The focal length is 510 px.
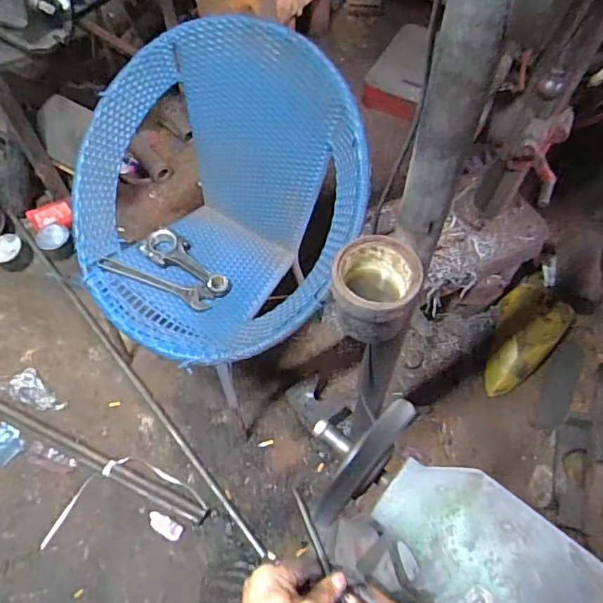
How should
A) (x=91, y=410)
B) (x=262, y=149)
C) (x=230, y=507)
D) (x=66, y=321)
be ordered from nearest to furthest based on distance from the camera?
1. (x=262, y=149)
2. (x=230, y=507)
3. (x=91, y=410)
4. (x=66, y=321)

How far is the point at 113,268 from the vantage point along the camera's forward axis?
51.39 inches

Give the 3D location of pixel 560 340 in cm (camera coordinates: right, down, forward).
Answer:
(86.2, 13.0, 169.3)

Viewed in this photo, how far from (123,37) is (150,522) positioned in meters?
2.167

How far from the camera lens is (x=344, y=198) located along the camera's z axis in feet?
3.499

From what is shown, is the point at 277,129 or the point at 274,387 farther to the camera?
the point at 274,387

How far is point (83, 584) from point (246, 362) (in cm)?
73.0

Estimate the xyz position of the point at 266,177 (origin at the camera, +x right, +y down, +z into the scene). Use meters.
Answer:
(-0.088, -0.314, 1.289)

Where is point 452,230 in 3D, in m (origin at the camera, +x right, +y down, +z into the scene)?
(0.482, -0.225, 1.618)

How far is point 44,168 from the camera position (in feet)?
6.273

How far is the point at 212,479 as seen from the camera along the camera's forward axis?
1.467 m

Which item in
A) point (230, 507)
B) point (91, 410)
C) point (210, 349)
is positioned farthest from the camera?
point (91, 410)

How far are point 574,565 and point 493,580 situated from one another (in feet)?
0.228

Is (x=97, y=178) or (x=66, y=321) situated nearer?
(x=97, y=178)

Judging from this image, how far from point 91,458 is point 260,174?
0.972m

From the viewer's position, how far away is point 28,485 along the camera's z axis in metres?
1.481

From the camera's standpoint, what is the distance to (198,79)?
1242 mm

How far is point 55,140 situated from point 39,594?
1460mm

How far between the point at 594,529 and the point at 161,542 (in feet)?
3.717

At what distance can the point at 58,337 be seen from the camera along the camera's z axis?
1.759 metres

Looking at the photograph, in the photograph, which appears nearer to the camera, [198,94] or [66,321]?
[198,94]

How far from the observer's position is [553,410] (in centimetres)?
161.6

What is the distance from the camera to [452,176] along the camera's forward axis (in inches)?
21.98
